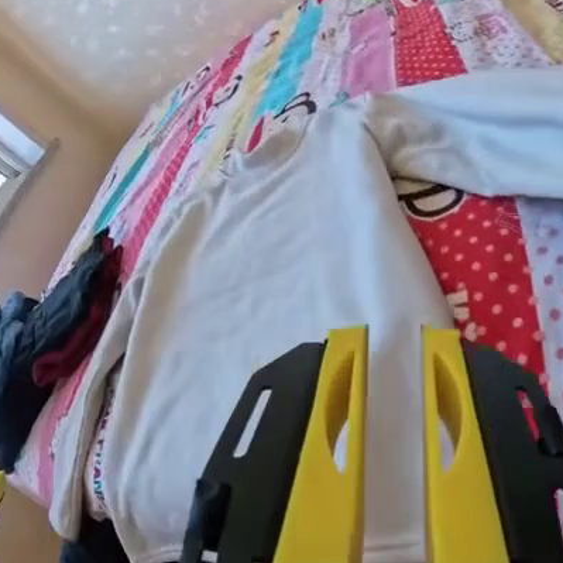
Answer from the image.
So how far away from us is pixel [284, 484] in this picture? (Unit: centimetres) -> Pixel [284, 484] sits about 7.0 cm away.
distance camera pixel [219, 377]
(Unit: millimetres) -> I'd estimate 414 mm.
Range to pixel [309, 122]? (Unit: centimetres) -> I'd say 62.4 cm.
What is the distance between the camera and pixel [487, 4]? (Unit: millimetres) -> Its depth is about 548 mm.
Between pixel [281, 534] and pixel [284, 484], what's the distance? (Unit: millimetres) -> It's about 10 mm.
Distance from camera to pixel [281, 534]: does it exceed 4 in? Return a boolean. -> false
